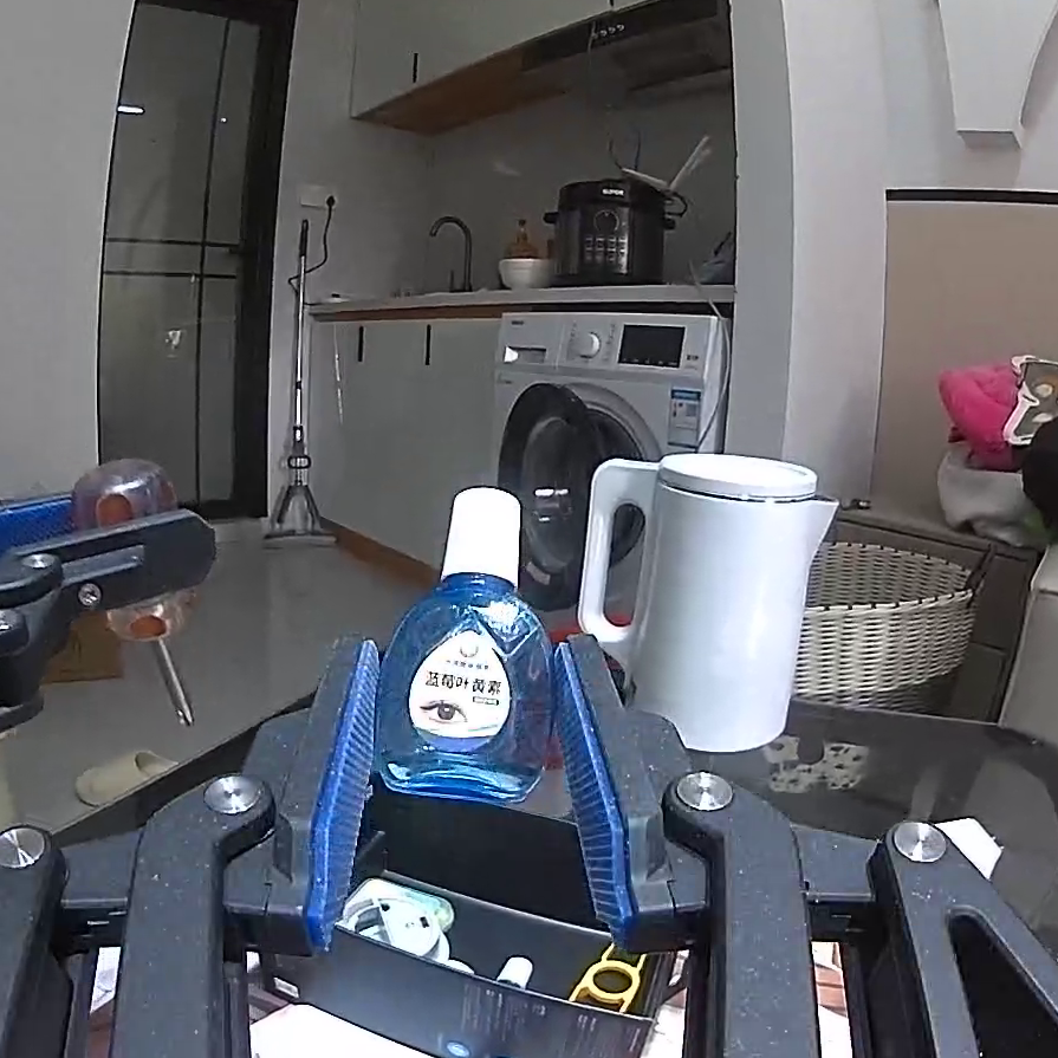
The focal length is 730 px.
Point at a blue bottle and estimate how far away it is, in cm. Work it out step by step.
Pixel: (466, 695)
Opposite edges: (392, 636), (549, 650)
Size in the image = √((549 - 392)² + (650 - 636)²) = 158 px
True size ≈ 2.6 cm
Distance = focal length · true size / size in the image = 730 · 2.6 / 158 = 12.0 cm
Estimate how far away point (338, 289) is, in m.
2.728
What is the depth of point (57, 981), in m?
0.053
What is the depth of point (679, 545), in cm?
54.0
